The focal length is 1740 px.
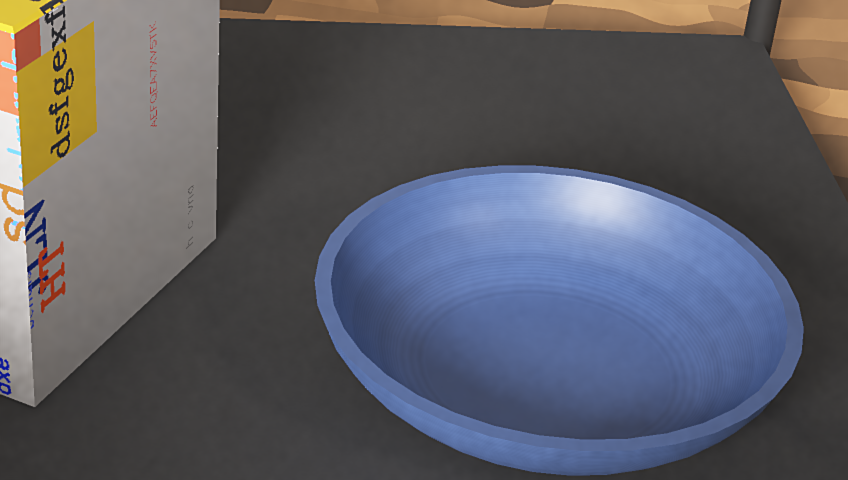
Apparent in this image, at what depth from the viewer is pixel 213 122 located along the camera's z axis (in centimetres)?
35.5

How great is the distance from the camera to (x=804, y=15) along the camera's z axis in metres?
0.51

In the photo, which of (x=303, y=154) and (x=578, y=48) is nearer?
(x=303, y=154)

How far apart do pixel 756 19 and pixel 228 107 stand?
0.488ft

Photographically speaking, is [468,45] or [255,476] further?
[468,45]

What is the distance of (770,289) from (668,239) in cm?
2.9

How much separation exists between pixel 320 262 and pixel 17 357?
0.06 metres

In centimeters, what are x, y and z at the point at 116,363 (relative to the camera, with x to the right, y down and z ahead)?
(-5.9, 2.4, 33.5)

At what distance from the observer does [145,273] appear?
34.7 centimetres

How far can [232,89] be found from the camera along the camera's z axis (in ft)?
1.41

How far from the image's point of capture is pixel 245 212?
38.3 cm

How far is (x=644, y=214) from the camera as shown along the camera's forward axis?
0.36m

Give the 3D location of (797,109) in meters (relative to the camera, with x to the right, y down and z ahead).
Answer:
(0.095, -0.033, 0.444)

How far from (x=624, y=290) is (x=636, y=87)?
0.335 feet

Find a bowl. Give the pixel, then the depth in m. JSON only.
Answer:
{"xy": [557, 317], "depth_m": 0.352}

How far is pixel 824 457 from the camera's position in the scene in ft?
1.08

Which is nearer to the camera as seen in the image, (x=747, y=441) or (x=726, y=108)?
(x=747, y=441)

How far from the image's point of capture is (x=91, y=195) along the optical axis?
0.32 meters
